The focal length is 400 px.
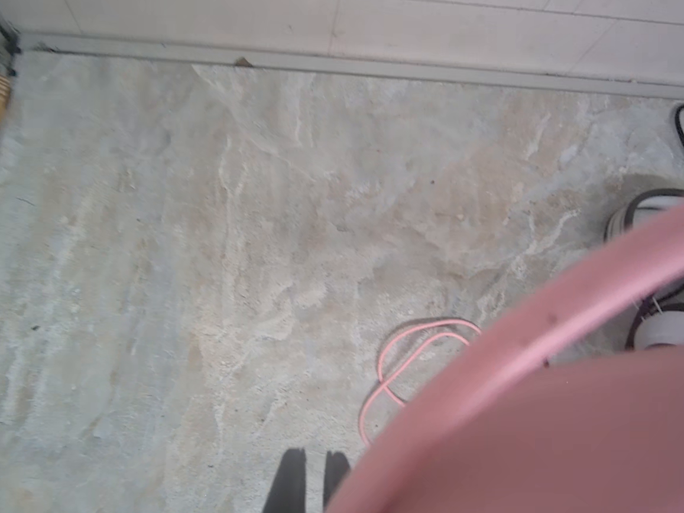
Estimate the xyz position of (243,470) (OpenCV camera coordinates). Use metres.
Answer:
(-0.092, 0.183, 0.365)

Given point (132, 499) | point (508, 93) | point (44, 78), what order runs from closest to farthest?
1. point (132, 499)
2. point (44, 78)
3. point (508, 93)

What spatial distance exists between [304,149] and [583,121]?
365 millimetres

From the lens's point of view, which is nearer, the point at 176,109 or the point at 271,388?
the point at 271,388

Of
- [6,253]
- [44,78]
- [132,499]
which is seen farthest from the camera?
[44,78]

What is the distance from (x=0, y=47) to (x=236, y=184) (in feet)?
1.076

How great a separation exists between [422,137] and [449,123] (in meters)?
0.041

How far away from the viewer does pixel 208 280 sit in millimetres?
398

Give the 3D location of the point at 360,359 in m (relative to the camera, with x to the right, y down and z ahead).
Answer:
(0.017, 0.097, 0.409)

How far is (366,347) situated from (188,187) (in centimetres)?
24.8

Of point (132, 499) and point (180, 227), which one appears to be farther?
point (180, 227)

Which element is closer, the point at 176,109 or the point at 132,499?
the point at 132,499

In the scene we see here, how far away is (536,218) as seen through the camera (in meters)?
0.486

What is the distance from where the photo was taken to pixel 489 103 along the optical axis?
51.4 centimetres

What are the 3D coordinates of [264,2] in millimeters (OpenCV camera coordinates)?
(-90, -270, 433)

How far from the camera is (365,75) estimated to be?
0.493 meters

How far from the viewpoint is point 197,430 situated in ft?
1.198

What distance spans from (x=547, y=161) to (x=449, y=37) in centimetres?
18.8

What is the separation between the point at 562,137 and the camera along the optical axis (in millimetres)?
522

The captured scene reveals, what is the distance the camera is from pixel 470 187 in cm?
48.0

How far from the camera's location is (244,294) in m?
0.402

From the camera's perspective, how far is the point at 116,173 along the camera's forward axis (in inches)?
15.98

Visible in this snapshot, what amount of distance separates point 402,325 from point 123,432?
0.932ft
